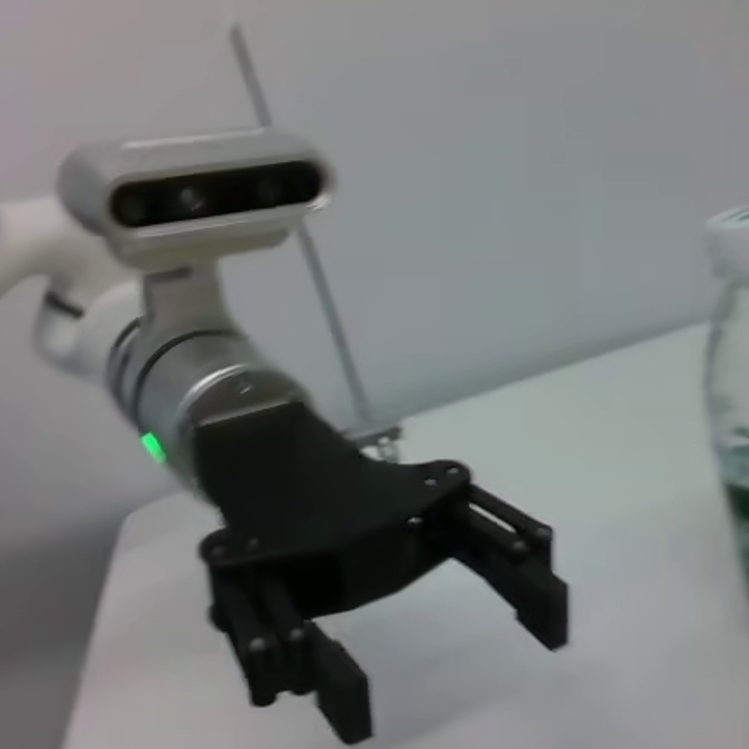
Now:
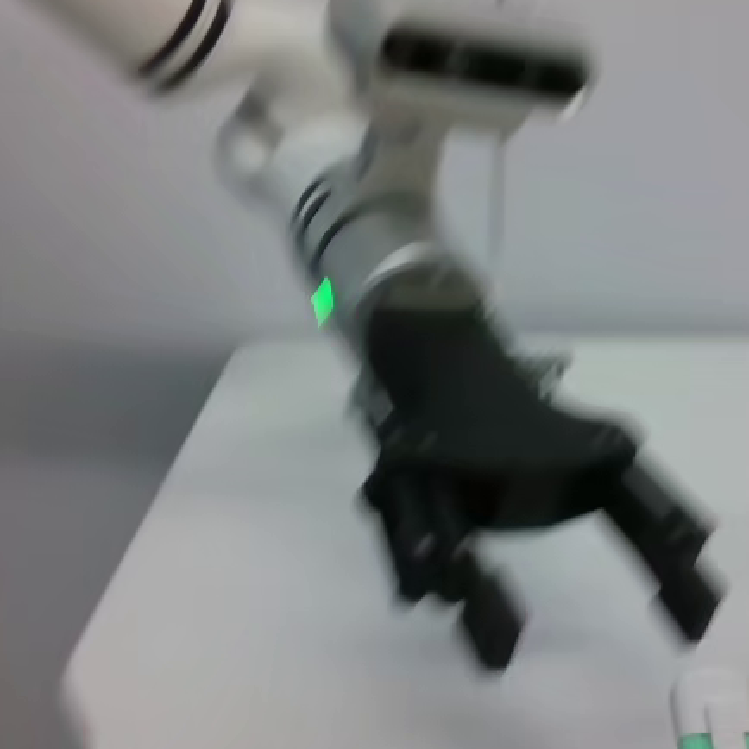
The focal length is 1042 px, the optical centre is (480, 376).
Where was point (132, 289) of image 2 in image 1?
[4, 497]
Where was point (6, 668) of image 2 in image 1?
out of view
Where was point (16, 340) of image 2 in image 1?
out of view
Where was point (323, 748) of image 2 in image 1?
out of view
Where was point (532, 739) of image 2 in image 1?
out of view
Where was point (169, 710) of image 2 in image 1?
out of view
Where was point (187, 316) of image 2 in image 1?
[68, 504]
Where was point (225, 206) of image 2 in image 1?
[68, 387]
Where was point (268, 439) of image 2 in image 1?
[178, 600]
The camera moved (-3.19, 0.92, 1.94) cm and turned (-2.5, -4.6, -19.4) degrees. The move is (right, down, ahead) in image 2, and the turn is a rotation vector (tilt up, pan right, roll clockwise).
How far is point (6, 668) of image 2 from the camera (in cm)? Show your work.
Same point in image 1: out of view, so can't triangulate
Depth by eye ≈ 91.3 cm
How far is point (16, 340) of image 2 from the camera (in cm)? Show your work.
Same point in image 1: out of view, so can't triangulate
Depth by eye ≈ 80.9 cm
